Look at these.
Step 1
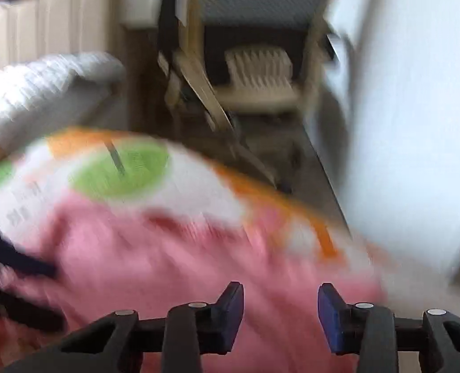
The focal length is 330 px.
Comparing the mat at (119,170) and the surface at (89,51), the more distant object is the surface at (89,51).
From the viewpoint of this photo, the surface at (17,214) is 0.355 m away.
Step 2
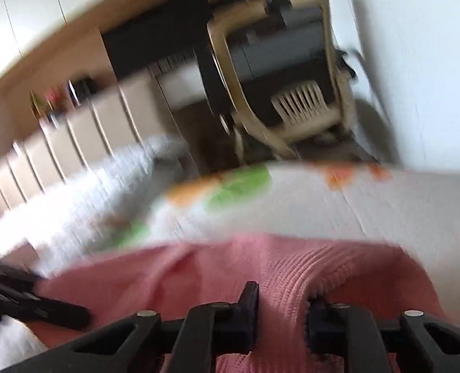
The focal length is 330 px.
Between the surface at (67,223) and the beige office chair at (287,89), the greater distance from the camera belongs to the beige office chair at (287,89).
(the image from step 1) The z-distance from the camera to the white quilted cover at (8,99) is 0.858 m.
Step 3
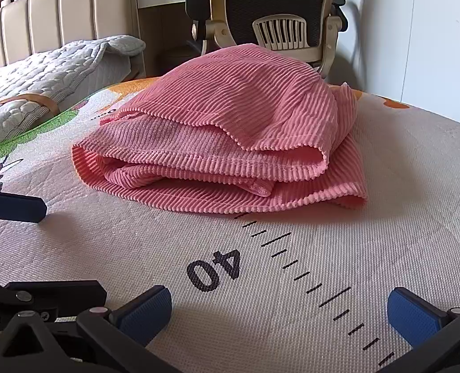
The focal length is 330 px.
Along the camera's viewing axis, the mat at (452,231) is 0.162 m out.
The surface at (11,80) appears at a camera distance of 0.890 m.
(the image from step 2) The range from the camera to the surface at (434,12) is 0.553 m.
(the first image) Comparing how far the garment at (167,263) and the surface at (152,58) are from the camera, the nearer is the garment at (167,263).
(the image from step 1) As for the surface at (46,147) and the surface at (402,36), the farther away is the surface at (402,36).
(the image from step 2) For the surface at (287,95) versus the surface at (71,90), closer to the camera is the surface at (287,95).
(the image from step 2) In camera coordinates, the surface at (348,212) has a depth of 0.383 m.
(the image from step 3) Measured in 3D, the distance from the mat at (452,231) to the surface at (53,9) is 1.721 m.
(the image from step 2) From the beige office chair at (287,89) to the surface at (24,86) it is 1.915 m.
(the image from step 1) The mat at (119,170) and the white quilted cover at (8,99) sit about 0.776 m from each other.
